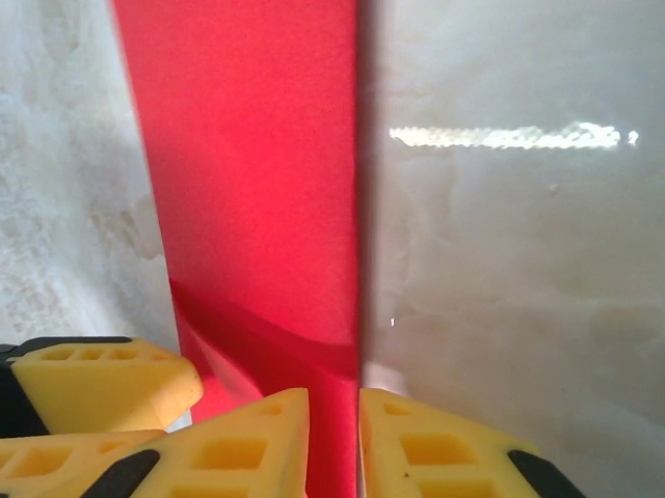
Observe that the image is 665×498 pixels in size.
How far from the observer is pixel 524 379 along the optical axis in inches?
3.05

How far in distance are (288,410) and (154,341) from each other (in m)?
0.128

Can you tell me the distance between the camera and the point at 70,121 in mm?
177

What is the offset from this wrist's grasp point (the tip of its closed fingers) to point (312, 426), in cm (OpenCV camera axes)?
(-0.7, 1.6, 2.8)

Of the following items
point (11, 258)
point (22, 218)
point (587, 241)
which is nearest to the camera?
point (587, 241)

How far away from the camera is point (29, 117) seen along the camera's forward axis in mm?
207

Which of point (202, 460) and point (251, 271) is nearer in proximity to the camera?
point (202, 460)

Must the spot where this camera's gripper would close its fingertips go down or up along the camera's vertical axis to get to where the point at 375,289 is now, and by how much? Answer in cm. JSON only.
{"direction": "up", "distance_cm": 2.7}

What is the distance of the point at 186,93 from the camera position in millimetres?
117

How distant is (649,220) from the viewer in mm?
59

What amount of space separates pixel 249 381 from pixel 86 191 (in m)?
0.122

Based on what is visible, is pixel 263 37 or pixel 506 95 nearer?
pixel 506 95

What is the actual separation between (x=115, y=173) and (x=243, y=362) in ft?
0.305

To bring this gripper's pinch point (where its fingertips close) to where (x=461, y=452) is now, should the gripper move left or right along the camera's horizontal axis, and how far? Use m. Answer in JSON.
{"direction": "right", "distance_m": 0.021}

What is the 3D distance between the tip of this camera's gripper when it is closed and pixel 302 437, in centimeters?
1.3

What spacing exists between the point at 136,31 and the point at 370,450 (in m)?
0.135

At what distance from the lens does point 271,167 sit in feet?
0.339

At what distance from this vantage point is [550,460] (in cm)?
7.8

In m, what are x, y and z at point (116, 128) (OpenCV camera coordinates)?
(-0.081, -0.047, 0.151)

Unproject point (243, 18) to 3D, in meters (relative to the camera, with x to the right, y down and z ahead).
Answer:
(-0.021, -0.055, 0.095)

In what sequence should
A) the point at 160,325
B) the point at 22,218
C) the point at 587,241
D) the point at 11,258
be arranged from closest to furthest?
the point at 587,241, the point at 160,325, the point at 22,218, the point at 11,258

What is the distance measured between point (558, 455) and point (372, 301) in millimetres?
47

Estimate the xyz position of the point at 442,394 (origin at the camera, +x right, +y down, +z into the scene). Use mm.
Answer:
(24, 31, 91)

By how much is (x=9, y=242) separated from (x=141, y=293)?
0.214 metres

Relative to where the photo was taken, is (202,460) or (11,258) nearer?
(202,460)

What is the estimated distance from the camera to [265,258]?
0.378ft

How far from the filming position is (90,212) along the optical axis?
0.624 ft
